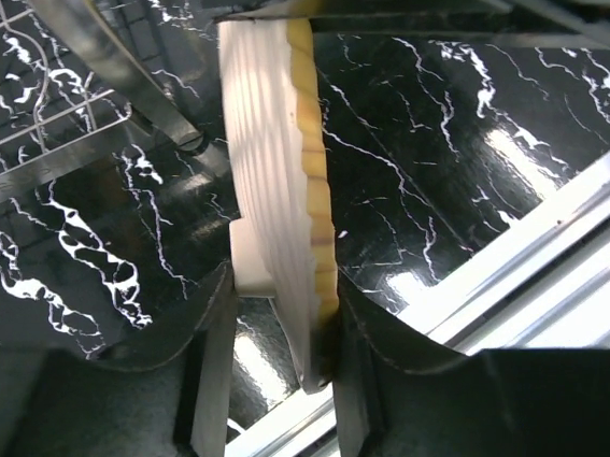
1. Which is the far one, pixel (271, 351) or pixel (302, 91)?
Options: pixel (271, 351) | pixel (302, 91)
pixel (271, 351)
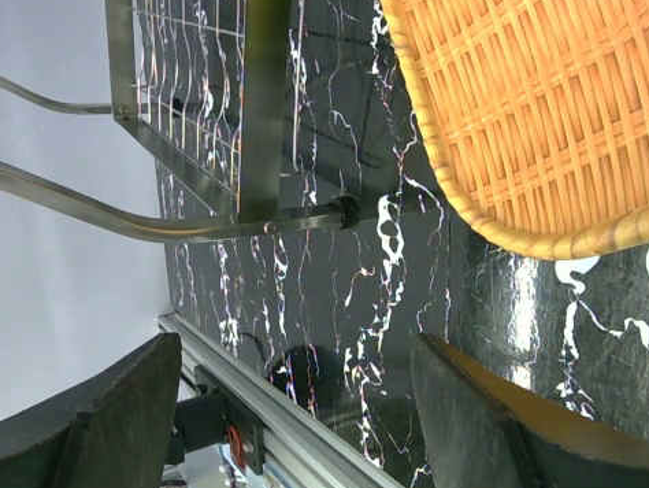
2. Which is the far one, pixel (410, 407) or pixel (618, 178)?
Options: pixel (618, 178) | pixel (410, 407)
pixel (410, 407)
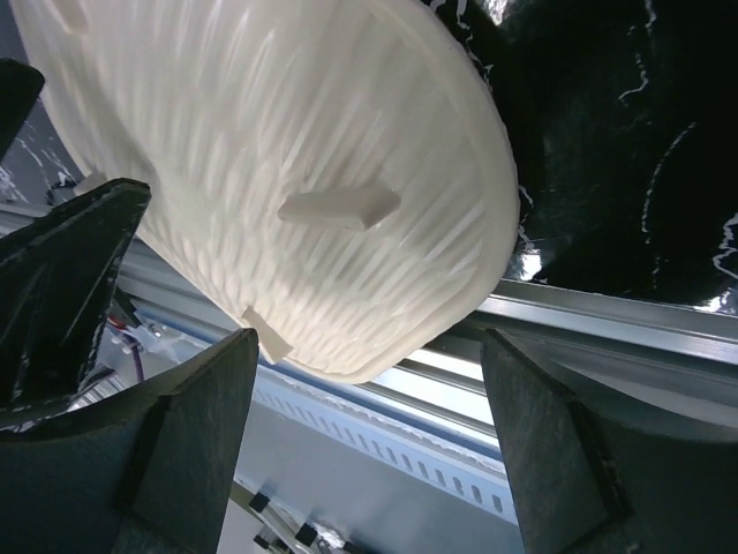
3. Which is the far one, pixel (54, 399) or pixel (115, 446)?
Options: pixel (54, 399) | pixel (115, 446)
pixel (54, 399)
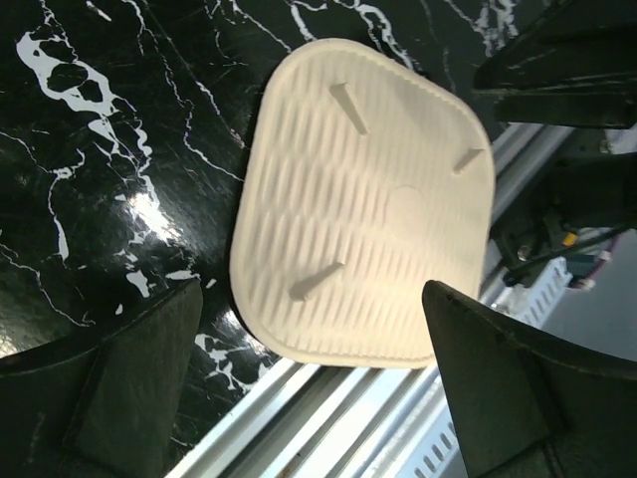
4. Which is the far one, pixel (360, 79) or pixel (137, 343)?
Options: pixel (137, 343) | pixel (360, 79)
pixel (360, 79)
